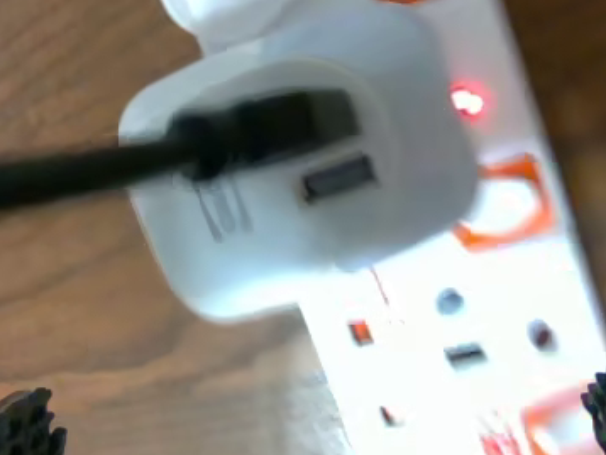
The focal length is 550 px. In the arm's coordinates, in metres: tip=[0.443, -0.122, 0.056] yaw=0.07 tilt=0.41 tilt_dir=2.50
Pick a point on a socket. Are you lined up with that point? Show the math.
Socket: pixel (444, 334)
Going straight down, the gripper lands at: (356, 336)
Error right in the image ≈ 0.020 m
Error up in the image ≈ 0.004 m
Image right, in the arm's axes = (cos(yaw), sin(yaw)) = (cos(0.07), sin(0.07)) = (0.998, 0.070)
Image up, in the arm's axes = (-sin(yaw), cos(yaw)) = (-0.070, 0.998)
Move = error right · image right + error up · image up = 0.020 · (0.998, 0.070) + 0.004 · (-0.070, 0.998) = (0.020, 0.005) m
Goal = tip + move = (0.443, -0.122) + (0.020, 0.005) = (0.463, -0.117) m
Length of the move = √(0.020² + 0.005²) = 0.021 m
Lined up (within 0.02 m)? 0.021 ≥ 0.02, so no
